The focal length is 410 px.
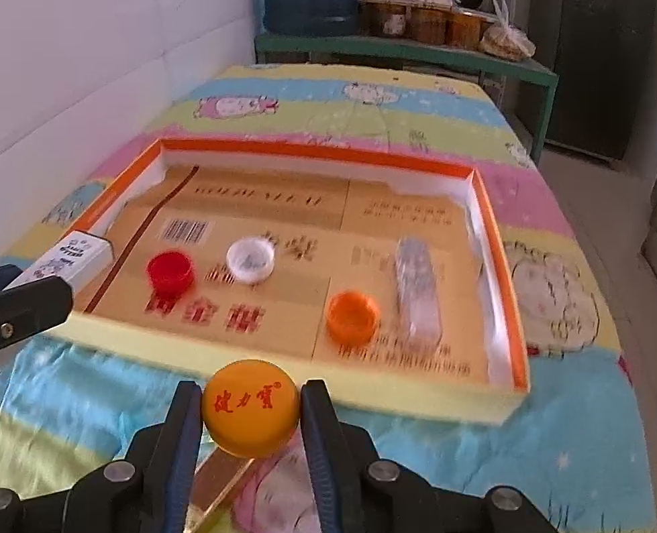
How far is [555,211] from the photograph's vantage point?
37.5cm

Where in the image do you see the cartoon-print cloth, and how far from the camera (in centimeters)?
(559, 454), 18.7 centimeters

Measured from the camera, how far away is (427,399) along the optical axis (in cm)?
19.1

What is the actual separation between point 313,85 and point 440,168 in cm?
35.8

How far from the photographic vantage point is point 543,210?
1.226ft

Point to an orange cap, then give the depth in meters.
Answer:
(351, 316), 0.243 meters

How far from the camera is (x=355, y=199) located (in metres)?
0.35

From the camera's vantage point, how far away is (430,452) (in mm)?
187

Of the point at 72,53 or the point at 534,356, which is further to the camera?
the point at 72,53

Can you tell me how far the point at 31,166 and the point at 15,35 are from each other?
134 mm

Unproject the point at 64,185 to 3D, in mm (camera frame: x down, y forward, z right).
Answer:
(-90, 363, -272)

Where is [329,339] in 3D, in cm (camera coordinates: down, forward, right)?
(4.2, 23.7, 0.1)

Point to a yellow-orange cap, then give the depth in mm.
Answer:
(250,406), 114 mm

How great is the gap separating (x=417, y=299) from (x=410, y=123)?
34.9 centimetres

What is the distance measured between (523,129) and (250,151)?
2.17 meters

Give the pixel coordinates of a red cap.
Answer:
(170, 272)

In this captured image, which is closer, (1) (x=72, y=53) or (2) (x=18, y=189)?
(2) (x=18, y=189)

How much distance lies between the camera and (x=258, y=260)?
269mm

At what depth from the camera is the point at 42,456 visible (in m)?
0.16

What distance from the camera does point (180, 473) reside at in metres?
0.08

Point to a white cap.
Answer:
(250,259)

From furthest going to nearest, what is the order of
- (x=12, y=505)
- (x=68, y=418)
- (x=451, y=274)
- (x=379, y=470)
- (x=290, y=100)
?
1. (x=290, y=100)
2. (x=451, y=274)
3. (x=68, y=418)
4. (x=379, y=470)
5. (x=12, y=505)
